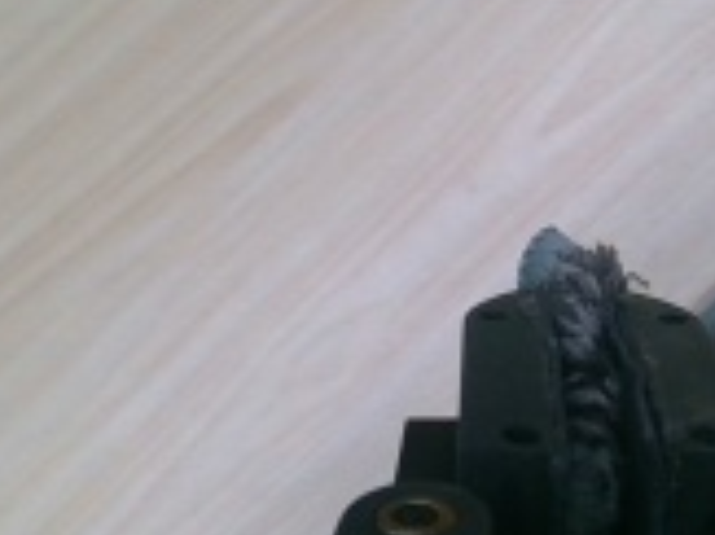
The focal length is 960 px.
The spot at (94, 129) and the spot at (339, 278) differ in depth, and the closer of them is the spot at (339, 278).
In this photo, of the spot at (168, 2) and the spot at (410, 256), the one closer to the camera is the spot at (410, 256).
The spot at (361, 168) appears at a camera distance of 0.239 meters.
